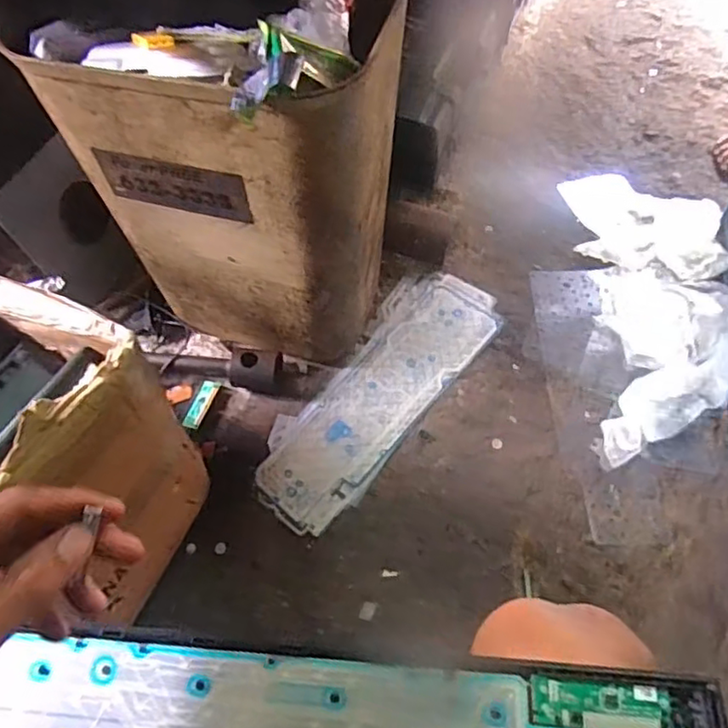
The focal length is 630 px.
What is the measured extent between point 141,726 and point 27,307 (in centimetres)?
42.2

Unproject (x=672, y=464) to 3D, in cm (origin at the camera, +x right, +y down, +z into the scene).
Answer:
(41.2, 13.2, 87.3)

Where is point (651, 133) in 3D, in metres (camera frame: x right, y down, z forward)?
(0.551, -0.444, 1.189)

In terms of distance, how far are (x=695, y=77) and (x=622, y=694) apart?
1317 mm

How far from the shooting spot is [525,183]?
1.13m

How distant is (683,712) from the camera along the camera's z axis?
0.33m

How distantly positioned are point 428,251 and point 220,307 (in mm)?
359

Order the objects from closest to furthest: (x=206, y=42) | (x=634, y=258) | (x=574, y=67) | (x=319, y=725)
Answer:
(x=319, y=725) < (x=206, y=42) < (x=634, y=258) < (x=574, y=67)

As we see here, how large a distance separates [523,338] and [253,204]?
50.2 cm

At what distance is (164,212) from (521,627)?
57.4 cm

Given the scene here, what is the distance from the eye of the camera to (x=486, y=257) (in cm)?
105.6

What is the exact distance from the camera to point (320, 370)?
0.96m

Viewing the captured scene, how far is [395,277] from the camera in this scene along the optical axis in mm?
1027

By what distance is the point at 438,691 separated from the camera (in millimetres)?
336

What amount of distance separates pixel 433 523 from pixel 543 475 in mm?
166

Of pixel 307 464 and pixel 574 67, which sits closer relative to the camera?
pixel 307 464

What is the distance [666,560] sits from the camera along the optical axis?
806mm

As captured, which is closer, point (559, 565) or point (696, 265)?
point (559, 565)

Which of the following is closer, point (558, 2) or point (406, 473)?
point (406, 473)

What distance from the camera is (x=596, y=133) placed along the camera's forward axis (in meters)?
1.19

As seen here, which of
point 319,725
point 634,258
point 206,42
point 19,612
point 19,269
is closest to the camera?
point 19,612

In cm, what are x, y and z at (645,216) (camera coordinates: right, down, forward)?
(47.7, -25.3, 106.7)

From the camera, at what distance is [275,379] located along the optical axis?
0.94m
